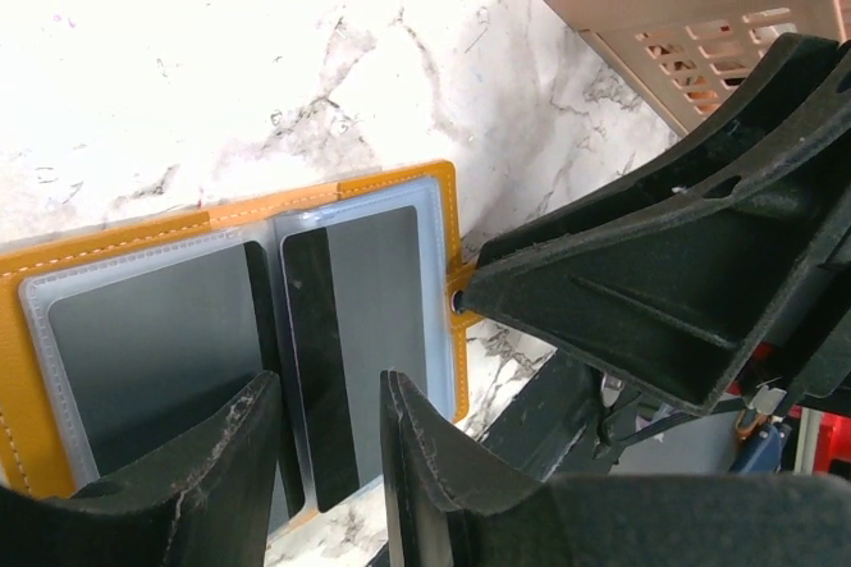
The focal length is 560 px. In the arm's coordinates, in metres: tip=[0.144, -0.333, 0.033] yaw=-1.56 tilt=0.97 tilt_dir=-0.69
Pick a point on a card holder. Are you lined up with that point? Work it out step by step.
Card holder: at (118, 323)
Going straight down, the gripper lands at: (298, 372)
Error right in the picture ≈ -0.049 m
Error up in the picture ≈ 0.021 m
Picture right, in the arm's axes = (cos(yaw), sin(yaw)) = (cos(-1.56), sin(-1.56)) = (0.011, -1.000)
Picture up, in the arm's axes = (-sin(yaw), cos(yaw)) = (1.000, 0.011)
Move = error right × picture right + error up × picture up = -0.049 × (0.011, -1.000) + 0.021 × (1.000, 0.011) = (0.020, 0.049) m
Target = tip + move = (0.144, -0.333) + (0.020, 0.049) = (0.164, -0.284) m
Length of the move = √(0.020² + 0.049²) = 0.053 m
Lined up (within 0.02 m)? 0.053 ≥ 0.02, so no
